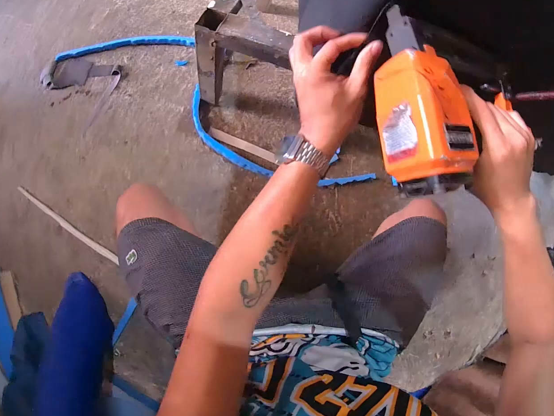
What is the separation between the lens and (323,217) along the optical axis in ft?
2.593

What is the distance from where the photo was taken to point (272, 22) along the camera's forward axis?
82.1 centimetres

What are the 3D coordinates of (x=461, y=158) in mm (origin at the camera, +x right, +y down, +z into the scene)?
(117, -33, 145)

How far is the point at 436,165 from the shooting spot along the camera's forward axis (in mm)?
146

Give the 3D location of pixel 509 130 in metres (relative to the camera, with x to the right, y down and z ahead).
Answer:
(0.189, -0.067, 0.160)

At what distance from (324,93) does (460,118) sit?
0.129 meters

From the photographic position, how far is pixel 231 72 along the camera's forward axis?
0.785 m

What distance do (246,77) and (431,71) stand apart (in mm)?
744

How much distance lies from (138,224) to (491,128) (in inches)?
17.95

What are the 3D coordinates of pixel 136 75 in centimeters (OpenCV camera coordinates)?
(-46.6, -40.3, 71.1)

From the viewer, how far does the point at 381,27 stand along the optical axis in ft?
0.641

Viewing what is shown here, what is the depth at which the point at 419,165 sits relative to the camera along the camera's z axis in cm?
15.6

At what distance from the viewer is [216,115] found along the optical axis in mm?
753

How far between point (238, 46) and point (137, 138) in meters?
0.418

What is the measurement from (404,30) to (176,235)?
0.384 metres

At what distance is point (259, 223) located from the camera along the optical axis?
0.898 feet

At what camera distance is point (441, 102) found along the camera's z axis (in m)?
0.144

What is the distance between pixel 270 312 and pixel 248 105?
23.31 inches
